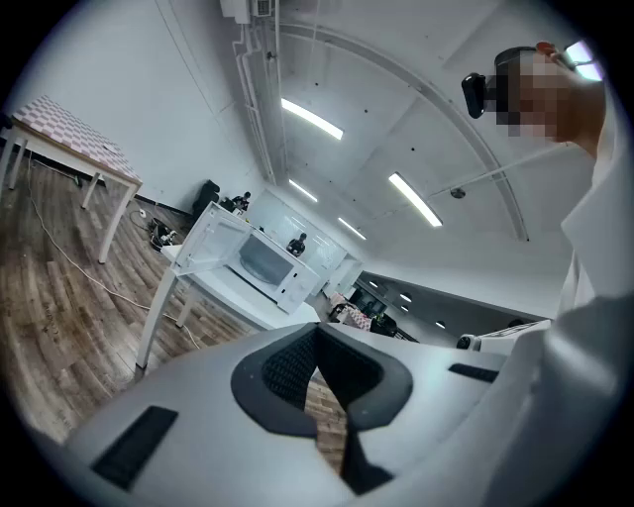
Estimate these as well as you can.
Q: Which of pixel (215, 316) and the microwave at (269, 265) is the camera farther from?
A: Pixel (215, 316).
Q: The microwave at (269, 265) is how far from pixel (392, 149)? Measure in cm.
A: 318.2 cm.
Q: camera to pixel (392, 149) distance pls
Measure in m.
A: 2.429 m.
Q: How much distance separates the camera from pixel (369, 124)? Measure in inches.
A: 87.9 in.
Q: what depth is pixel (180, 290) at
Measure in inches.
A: 47.6 in.
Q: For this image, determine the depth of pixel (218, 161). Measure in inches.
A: 117.9 in.
